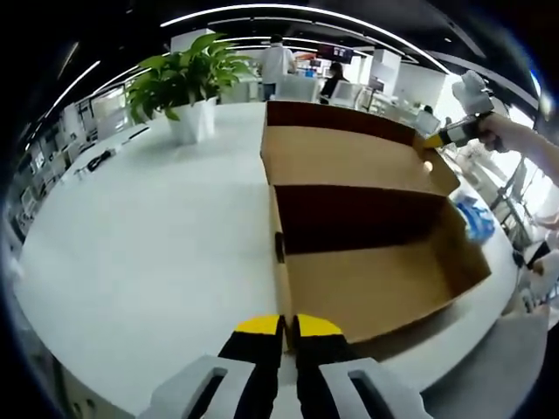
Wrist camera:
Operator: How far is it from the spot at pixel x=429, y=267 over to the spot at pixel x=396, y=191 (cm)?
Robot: ~13.3 centimetres.
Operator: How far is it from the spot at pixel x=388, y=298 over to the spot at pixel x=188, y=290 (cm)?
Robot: ~24.3 centimetres.
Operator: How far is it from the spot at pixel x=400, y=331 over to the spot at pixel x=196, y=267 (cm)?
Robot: ~27.6 centimetres.
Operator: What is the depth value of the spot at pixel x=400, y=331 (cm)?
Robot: ~17.9 centimetres.
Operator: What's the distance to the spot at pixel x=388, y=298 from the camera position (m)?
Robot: ~0.190 metres.
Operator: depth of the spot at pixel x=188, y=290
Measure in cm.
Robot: ~19.5 centimetres.
